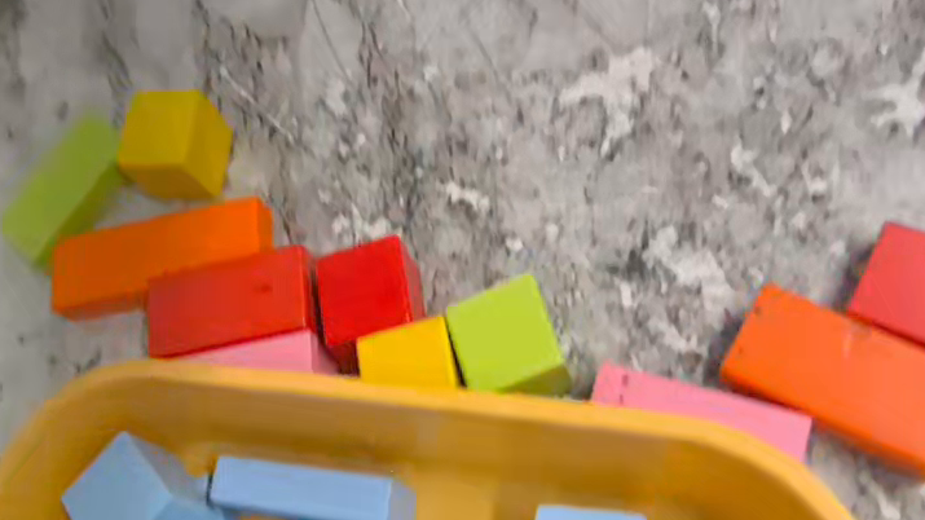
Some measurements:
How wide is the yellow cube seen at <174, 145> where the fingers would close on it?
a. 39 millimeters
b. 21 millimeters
a.
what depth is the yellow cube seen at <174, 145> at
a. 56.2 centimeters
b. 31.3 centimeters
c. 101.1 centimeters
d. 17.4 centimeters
b.
